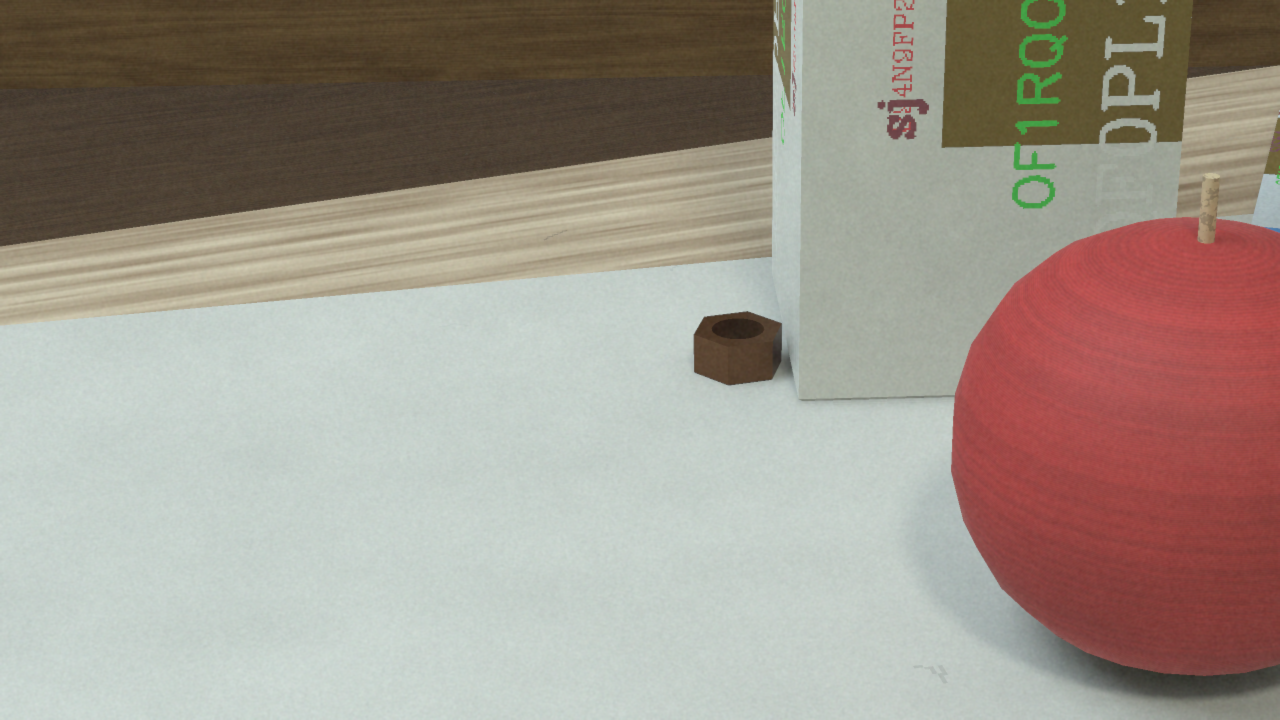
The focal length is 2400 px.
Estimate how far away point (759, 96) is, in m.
3.127
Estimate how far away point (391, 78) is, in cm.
321.1
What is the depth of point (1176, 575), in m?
0.340
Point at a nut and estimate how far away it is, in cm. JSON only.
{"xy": [737, 348], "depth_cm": 47.1}
